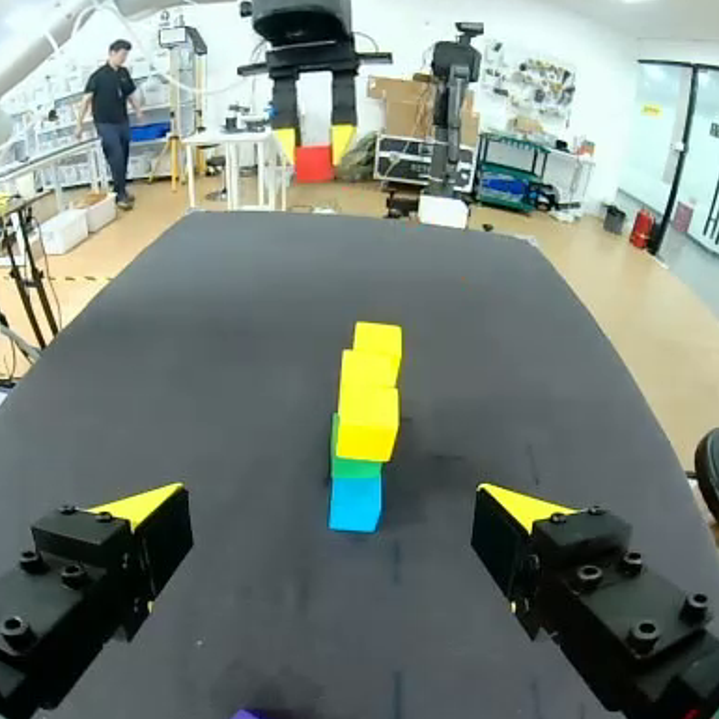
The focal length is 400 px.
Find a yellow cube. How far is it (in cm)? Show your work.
Position in the image: (368, 411)
Endpoints: (364, 460), (371, 386)
Apparent size = sqrt((371 - 364)**2 + (460 - 386)**2) = 74 px
Real size ~ 4.1 cm
Distance = focal length * real size / apparent size = 400 * 4.1 / 74 = 22.2 cm
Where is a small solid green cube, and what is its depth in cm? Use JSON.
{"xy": [340, 467], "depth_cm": 23.4}
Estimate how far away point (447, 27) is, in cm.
292.5
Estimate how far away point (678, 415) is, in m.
1.396
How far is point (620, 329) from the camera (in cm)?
196.1
